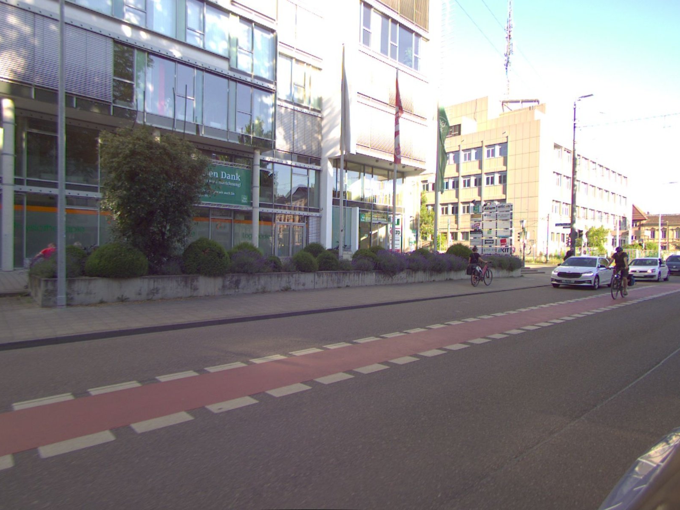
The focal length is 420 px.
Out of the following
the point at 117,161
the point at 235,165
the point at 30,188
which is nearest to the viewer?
the point at 117,161

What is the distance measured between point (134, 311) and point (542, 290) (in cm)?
1528

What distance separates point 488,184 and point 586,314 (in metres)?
68.1

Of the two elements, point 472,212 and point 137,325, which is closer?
point 137,325

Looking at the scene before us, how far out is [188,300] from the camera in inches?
431

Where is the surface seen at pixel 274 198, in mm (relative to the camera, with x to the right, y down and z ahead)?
(-3932, -3257, 25053)

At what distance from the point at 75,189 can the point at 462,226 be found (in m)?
69.3

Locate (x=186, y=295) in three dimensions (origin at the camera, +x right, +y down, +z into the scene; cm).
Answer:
(-425, 109, 1144)

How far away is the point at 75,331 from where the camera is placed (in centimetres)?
728

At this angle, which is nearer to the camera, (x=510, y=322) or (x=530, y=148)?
(x=510, y=322)

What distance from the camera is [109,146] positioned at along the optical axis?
420 inches

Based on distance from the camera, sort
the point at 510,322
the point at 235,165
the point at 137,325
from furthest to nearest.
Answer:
the point at 235,165
the point at 510,322
the point at 137,325

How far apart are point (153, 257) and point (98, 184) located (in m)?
2.39

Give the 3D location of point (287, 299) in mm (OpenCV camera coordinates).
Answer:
(-1511, 1227, 12075)

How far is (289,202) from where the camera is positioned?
26.0 metres

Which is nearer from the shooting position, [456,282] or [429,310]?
[429,310]

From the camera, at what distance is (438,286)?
56.5ft

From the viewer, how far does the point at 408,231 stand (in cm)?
3777

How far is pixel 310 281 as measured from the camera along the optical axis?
1448 cm

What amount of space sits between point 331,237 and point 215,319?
1902 cm

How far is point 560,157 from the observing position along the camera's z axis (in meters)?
74.1

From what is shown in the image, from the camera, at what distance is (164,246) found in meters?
12.2

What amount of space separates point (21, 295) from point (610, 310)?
15291 mm
